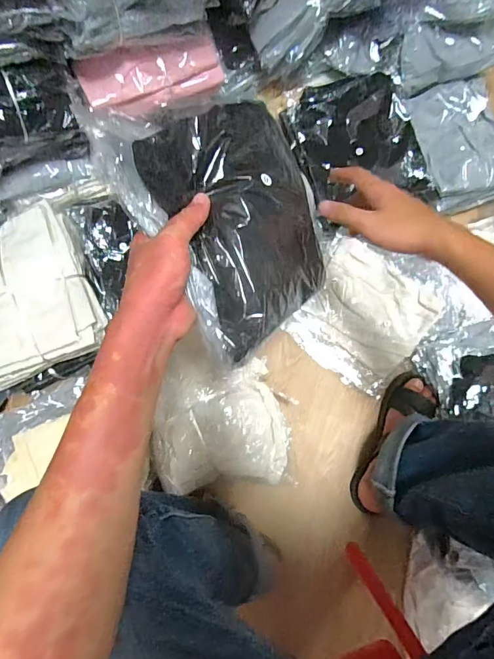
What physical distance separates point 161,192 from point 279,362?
1.641ft

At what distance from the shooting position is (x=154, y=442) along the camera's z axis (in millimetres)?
705

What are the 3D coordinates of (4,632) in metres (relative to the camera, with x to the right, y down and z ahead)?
(-0.144, 0.180, 0.245)

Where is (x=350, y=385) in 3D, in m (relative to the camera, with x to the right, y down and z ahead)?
(0.198, 0.108, 0.794)

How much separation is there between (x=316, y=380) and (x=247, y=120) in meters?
0.523

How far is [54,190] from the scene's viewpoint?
741 mm

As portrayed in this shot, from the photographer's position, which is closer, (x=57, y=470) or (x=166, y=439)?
(x=57, y=470)

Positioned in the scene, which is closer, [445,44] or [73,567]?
[73,567]

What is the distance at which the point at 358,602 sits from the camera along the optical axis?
2.342 feet

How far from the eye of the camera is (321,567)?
2.404ft

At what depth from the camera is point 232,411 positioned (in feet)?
2.191

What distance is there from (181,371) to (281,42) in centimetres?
60.8

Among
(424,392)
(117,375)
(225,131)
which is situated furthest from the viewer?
(424,392)

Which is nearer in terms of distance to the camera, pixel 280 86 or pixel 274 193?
pixel 274 193

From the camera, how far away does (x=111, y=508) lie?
0.958 feet

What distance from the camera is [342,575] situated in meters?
0.726

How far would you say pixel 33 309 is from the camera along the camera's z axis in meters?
0.685

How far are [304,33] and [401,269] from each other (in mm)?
452

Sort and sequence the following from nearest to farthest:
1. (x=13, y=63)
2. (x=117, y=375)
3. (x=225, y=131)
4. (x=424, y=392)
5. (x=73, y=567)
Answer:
(x=73, y=567), (x=117, y=375), (x=225, y=131), (x=13, y=63), (x=424, y=392)

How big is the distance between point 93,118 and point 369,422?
0.714 meters

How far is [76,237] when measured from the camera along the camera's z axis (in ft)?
2.445

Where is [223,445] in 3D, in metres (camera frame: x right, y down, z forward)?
(-0.038, 0.184, 0.655)

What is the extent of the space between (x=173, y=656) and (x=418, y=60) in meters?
0.951
